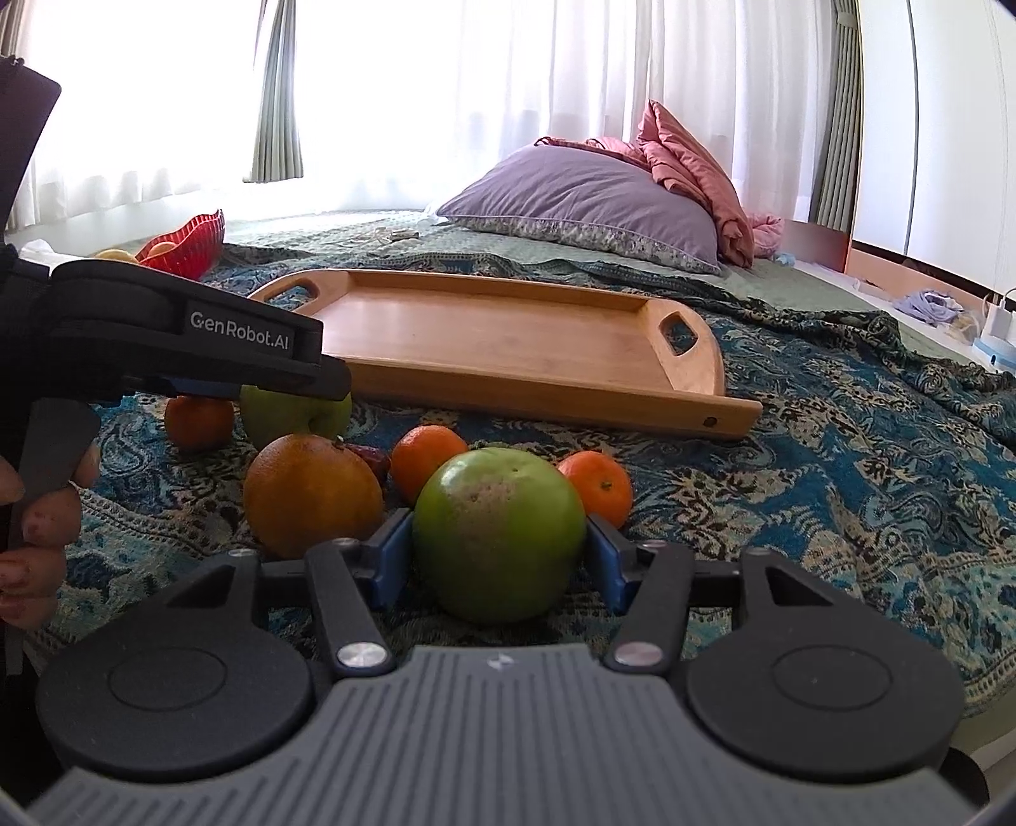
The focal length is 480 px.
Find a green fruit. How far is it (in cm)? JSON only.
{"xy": [499, 523], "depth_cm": 11.2}
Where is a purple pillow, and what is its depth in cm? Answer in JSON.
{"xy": [569, 196], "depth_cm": 98.1}
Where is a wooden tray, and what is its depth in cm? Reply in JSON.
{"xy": [495, 345], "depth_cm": 35.1}
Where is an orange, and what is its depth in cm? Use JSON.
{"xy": [308, 492], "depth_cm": 13.8}
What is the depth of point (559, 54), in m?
1.362
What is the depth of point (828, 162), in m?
1.309
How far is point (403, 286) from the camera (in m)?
0.486
